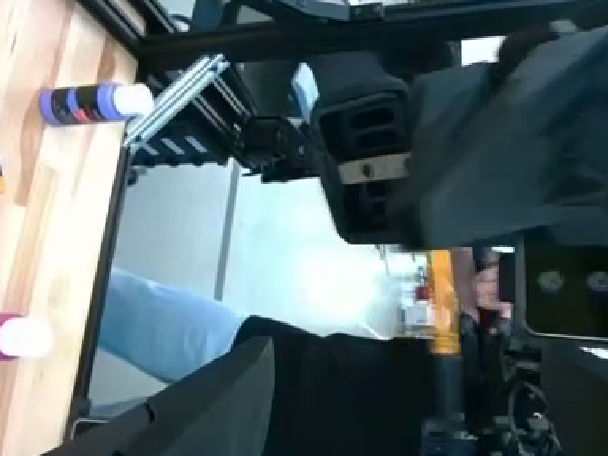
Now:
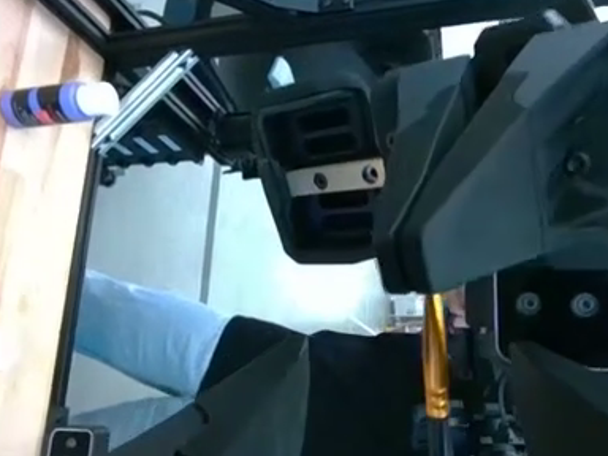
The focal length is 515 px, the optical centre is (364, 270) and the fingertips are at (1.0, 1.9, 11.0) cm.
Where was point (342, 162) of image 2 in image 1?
[386, 155]
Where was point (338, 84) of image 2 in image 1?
[383, 87]
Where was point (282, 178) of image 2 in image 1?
[335, 169]
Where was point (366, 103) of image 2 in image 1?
[407, 104]
